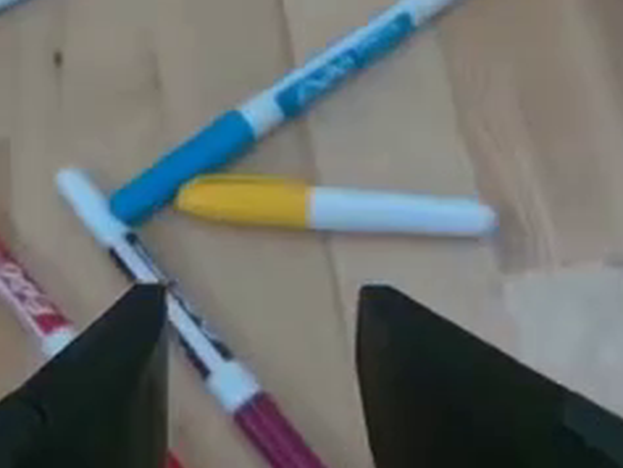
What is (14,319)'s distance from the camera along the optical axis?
245mm

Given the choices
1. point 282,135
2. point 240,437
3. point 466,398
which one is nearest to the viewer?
point 466,398

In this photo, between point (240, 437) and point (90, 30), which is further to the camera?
point (90, 30)

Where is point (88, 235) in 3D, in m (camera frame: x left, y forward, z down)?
(0.067, 0.251, 0.000)

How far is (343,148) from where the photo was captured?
0.255 meters

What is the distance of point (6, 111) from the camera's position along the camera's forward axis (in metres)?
0.265

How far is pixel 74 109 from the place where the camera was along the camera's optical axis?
26.4 centimetres

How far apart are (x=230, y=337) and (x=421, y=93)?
0.300ft

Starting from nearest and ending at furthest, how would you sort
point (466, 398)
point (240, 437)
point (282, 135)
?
point (466, 398), point (240, 437), point (282, 135)

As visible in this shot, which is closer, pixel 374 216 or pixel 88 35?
pixel 374 216

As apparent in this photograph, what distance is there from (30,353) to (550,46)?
17.7 cm

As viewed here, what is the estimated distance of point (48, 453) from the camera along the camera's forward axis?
0.063 metres

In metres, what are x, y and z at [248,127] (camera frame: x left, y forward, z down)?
(0.019, 0.250, -0.031)

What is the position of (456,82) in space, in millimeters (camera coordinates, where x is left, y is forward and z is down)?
(-42, 259, -45)

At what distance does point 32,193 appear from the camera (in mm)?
256

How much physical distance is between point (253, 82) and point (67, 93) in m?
0.061

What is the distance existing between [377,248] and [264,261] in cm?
3.2

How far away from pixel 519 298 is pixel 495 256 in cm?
1.3

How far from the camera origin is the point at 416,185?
0.250 metres

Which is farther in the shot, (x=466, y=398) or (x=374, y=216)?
(x=374, y=216)

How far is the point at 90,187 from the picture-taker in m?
0.251

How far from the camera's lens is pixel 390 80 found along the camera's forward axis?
10.24 inches

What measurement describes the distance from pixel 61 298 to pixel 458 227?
0.376 feet
